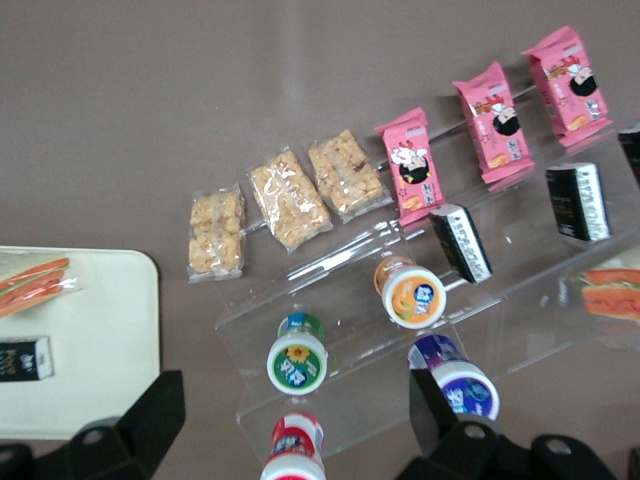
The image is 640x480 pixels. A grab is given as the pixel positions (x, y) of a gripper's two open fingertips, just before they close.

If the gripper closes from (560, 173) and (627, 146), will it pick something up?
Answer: No

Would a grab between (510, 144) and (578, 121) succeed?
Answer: No

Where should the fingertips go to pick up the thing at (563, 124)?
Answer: [[545, 132], [613, 106]]

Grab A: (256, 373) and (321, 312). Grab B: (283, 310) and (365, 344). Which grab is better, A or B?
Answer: A

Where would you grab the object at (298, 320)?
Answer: [[260, 347], [336, 358]]

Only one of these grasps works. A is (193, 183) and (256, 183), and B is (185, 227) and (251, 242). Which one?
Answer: B

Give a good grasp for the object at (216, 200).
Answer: [[185, 235], [253, 230]]

